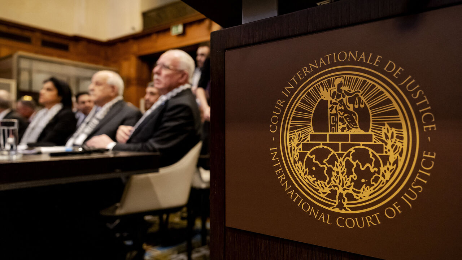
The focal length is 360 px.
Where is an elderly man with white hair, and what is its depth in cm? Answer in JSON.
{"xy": [164, 114], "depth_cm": 192.4}
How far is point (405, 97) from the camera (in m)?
0.674
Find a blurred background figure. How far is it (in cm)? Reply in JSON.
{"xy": [52, 115], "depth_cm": 280.9}
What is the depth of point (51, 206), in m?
1.791
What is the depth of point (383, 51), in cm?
68.2
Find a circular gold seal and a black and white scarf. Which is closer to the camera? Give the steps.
Circular gold seal: pixel (349, 139), depth ≈ 70.5 cm
Black and white scarf: pixel (160, 103), depth ≈ 203.1 cm
Depths: 70.5 < 203.1
Closer to the camera: circular gold seal
